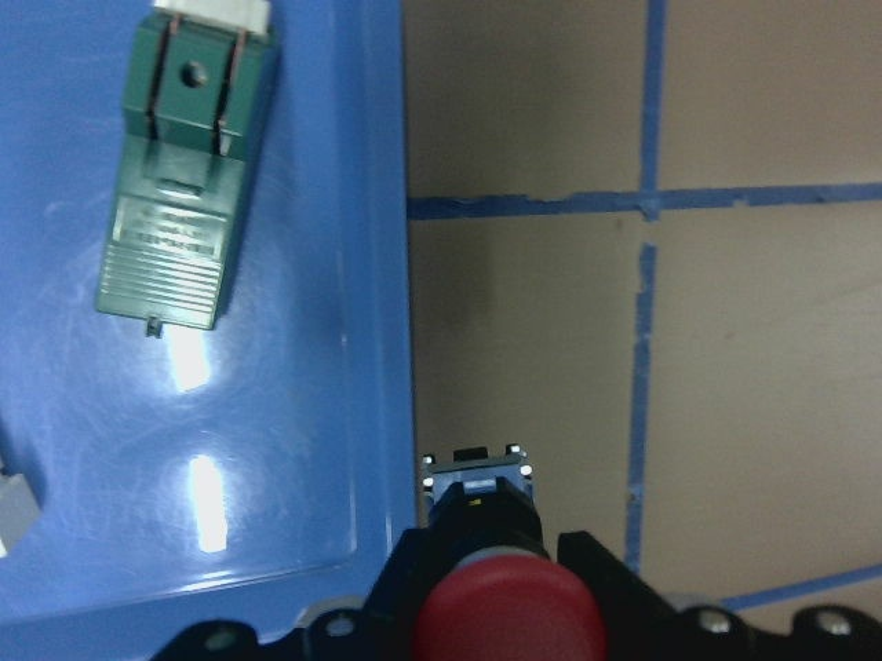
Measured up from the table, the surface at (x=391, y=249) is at 2.8 centimetres.
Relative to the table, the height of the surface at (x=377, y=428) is 2.2 centimetres.
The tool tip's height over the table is 14.9 centimetres.
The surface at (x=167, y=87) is 4.7 centimetres above the table.
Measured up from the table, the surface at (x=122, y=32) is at 0.0 centimetres.
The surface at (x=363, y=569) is 1.5 centimetres above the table.
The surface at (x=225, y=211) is 3.2 centimetres above the table.
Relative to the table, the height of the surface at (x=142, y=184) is 3.3 centimetres.
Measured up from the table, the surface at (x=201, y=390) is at 0.0 centimetres.
